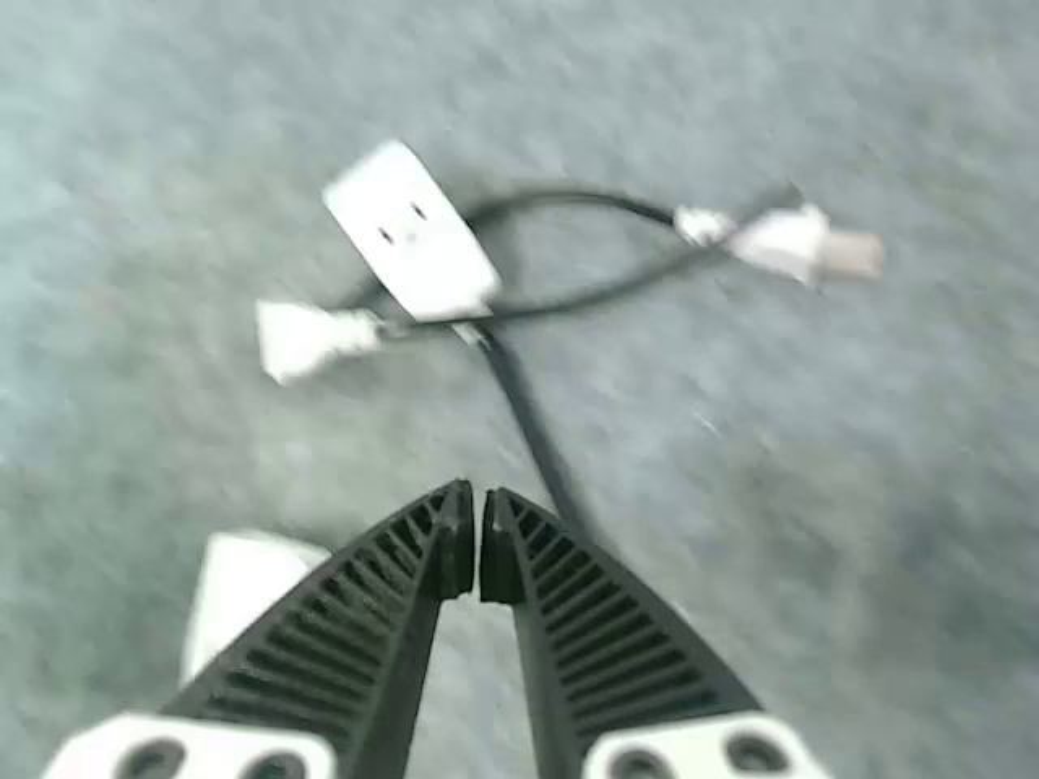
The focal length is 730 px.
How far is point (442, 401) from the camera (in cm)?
22.4
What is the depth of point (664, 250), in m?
0.223
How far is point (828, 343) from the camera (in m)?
0.204
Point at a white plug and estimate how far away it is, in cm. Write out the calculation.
Pixel: (387, 203)
Edges: (372, 271), (455, 211)
Span in the image = √((455 − 372)² + (271 − 211)²) = 102 px
True span ≈ 3.0 cm
Distance = focal length × true span ÷ span in the image = 730 × 3.0 ÷ 102 = 21.5 cm
